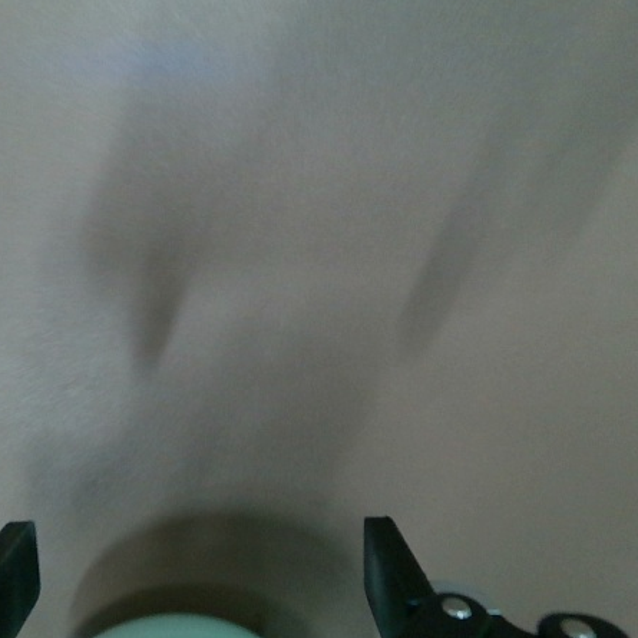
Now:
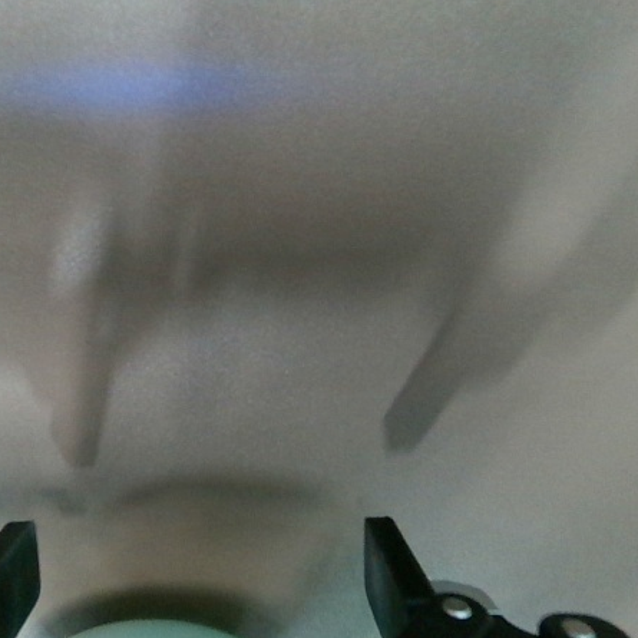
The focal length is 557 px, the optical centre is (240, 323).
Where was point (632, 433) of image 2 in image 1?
[511, 493]
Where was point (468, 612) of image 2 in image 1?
on the gripper
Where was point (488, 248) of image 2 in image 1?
[399, 352]
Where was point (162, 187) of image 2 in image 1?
[200, 300]
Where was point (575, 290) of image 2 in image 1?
[457, 383]
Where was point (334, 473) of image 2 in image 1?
[299, 516]
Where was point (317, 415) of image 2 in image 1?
[289, 465]
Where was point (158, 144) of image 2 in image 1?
[201, 275]
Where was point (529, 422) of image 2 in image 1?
[438, 480]
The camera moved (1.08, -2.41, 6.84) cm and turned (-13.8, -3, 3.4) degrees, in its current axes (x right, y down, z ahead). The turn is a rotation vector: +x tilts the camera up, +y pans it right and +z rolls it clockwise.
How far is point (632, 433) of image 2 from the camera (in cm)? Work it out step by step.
In image 1: (511, 493)
Lens distortion: small
Corrected for the turn = (511, 493) rotated by (13.8, 3, -3.4) degrees = (542, 340)
Disparity in y = 340 - 433 = -93 px
Pixels from centre = 340 - 323 = 17 px
Depth = (focal length * move down - pixels from centre * move ahead) / disparity = (557 * (-2.41) - 17 * 6.84) / (-93) = (-1342.37 - 116.28) / (-93) = -1458.65 / (-93) = 15.7 cm
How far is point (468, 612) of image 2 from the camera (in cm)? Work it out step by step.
In image 1: it moves with the camera, so can't triangulate
Depth by eye ≈ 10.1 cm
